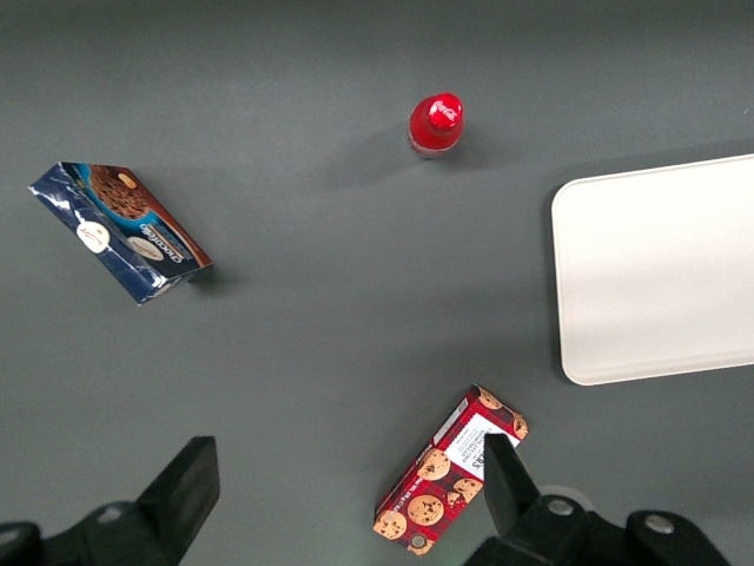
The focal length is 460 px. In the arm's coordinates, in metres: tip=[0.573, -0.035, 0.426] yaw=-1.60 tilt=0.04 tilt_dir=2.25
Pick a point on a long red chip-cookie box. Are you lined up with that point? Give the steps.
Long red chip-cookie box: at (443, 478)
Going straight down, the gripper lands at: (377, 270)
Gap right in the image ≈ 0.079 m
Gap up in the image ≈ -0.255 m
Image right, in the arm's axes = (cos(yaw), sin(yaw)) = (cos(-1.60), sin(-1.60)) = (-0.029, -1.000)
Image up, in the arm's axes = (-sin(yaw), cos(yaw)) = (1.000, -0.029)
Move = gap right × image right + gap up × image up = 0.079 × (-0.029, -1.000) + (-0.255) × (1.000, -0.029) = (-0.257, -0.072) m
New position = tip + move = (0.573, -0.035) + (-0.257, -0.072) = (0.316, -0.107) m
Distance to move = √((-0.257)² + (-0.072)²) = 0.267 m
Lined up (within 0.02 m)? 0.267 ≥ 0.02, so no
